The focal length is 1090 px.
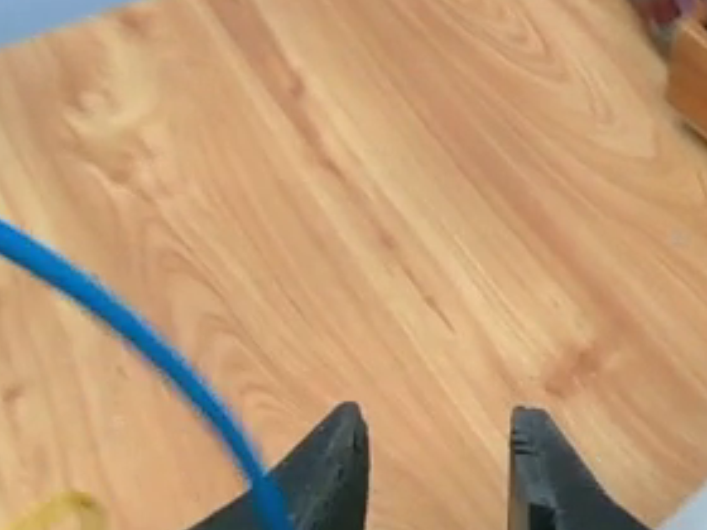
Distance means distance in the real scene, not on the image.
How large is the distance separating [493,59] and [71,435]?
0.27 m

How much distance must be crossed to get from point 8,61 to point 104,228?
0.452 ft

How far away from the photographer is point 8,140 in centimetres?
54.2

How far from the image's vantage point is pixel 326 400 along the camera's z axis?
425mm

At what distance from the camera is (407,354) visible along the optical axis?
1.423 feet

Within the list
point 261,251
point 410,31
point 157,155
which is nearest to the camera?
point 261,251

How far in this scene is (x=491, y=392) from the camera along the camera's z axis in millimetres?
417

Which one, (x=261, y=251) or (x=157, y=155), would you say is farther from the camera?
(x=157, y=155)

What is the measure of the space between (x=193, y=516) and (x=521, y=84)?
0.26 metres

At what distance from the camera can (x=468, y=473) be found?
39.7cm

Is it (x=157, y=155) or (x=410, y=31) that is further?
(x=410, y=31)

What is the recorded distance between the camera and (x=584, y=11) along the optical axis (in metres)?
0.56

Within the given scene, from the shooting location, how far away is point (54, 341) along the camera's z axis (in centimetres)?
45.9

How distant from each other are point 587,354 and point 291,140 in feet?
0.59

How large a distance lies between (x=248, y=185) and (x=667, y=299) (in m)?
0.20

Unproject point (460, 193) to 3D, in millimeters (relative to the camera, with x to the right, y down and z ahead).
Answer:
(49, -32, 486)

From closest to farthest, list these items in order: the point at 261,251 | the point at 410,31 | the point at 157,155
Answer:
1. the point at 261,251
2. the point at 157,155
3. the point at 410,31

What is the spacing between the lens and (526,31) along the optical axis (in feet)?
1.81

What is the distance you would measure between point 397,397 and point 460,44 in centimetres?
21.3

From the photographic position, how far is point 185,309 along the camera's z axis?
46.3 cm

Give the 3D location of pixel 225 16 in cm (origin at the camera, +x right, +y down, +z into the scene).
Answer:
(-6.5, -13.0, 58.6)

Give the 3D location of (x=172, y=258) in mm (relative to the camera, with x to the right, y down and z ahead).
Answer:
(-76, -2, 482)
